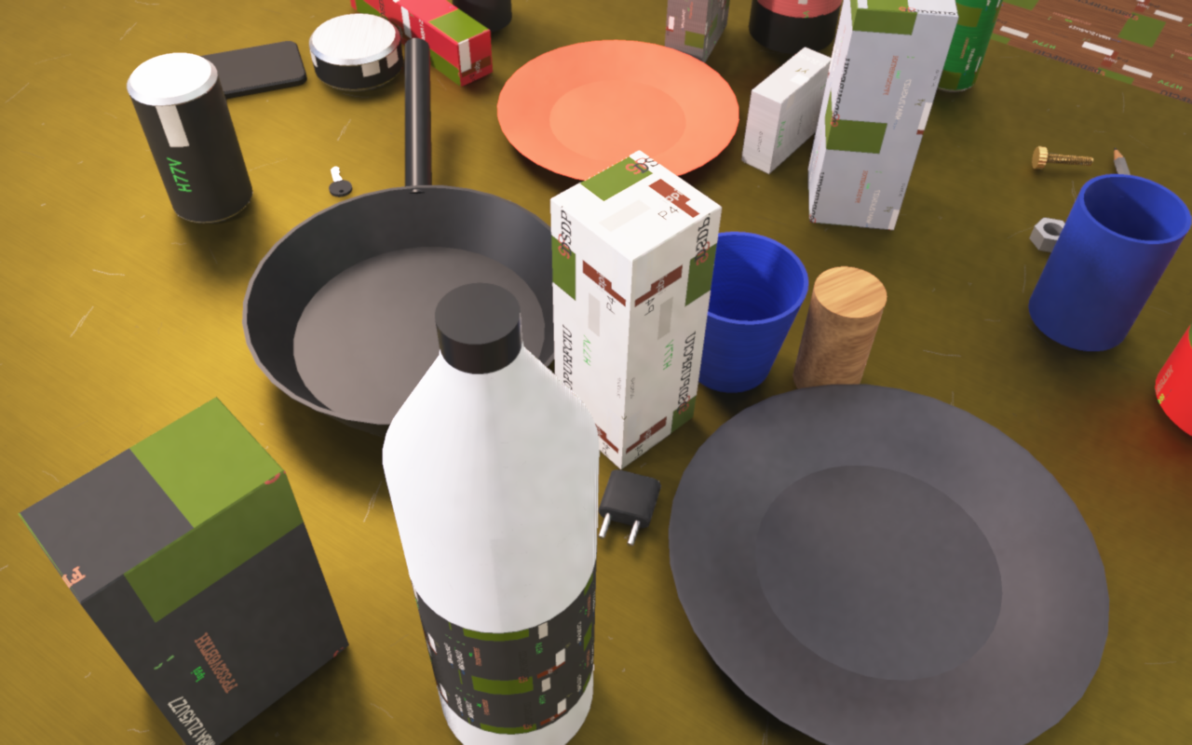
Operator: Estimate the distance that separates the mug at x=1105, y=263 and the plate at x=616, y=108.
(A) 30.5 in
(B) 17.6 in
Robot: B
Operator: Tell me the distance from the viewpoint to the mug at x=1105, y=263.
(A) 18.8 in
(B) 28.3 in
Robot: B
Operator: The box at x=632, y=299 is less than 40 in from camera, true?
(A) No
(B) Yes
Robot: B
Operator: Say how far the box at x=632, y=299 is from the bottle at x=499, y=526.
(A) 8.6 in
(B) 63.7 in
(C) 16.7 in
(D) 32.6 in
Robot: A
